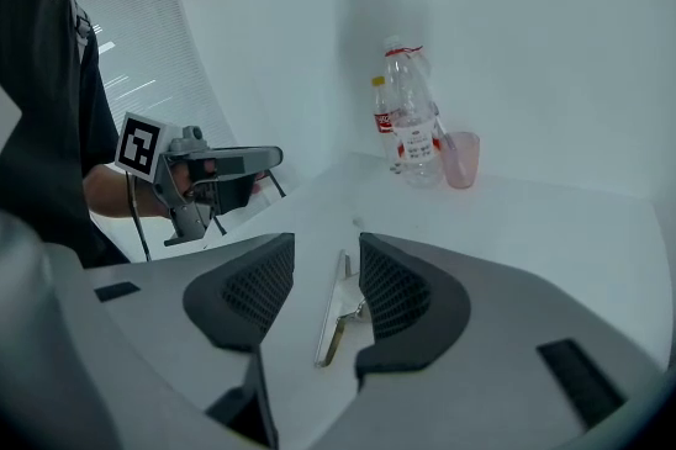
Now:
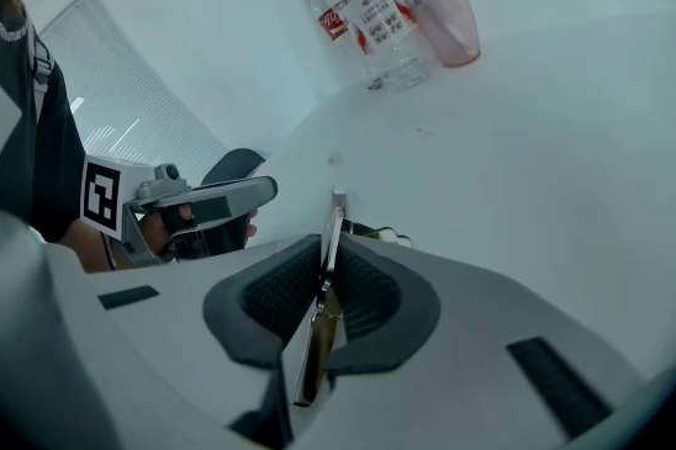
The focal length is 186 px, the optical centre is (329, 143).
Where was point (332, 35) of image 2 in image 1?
[380, 129]
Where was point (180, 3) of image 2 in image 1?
[252, 16]
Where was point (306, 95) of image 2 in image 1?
[336, 145]
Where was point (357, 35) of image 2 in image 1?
[399, 144]
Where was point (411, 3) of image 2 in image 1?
[442, 136]
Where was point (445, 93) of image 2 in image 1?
[440, 205]
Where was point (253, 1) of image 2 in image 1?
[324, 61]
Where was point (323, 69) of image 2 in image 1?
[360, 135]
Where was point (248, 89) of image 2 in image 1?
[286, 115]
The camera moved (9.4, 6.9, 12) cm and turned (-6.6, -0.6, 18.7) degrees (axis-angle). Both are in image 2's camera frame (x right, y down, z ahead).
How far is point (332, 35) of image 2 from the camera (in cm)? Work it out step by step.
Match in image 1: (380, 129)
Lens distortion: too large to triangulate
Depth by eye: about 29.7 cm
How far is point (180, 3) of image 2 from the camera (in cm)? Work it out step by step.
Match in image 1: (252, 16)
Lens distortion: too large to triangulate
Depth by eye: about 54.0 cm
